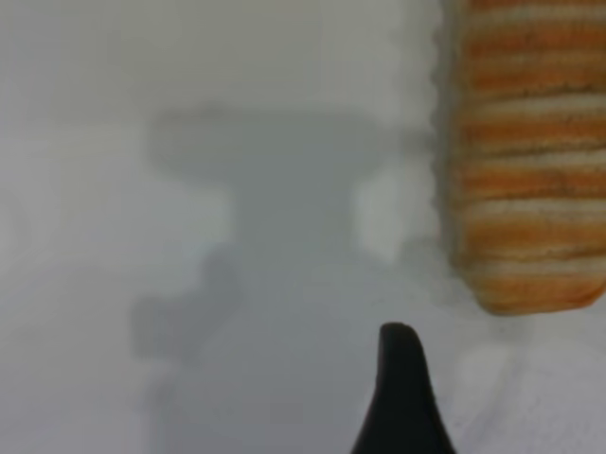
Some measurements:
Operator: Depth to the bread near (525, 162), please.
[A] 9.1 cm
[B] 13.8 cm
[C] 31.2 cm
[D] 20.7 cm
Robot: D
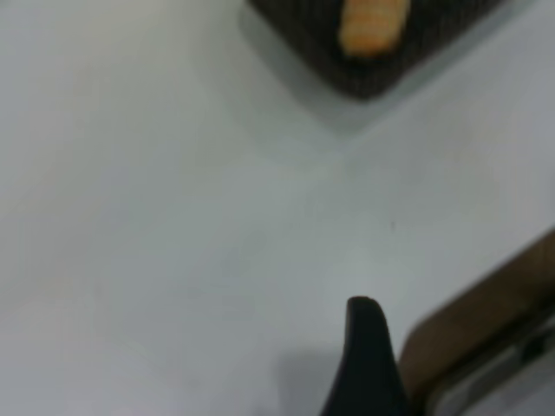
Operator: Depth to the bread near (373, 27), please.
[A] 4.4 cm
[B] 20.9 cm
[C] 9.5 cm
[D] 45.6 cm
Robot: D
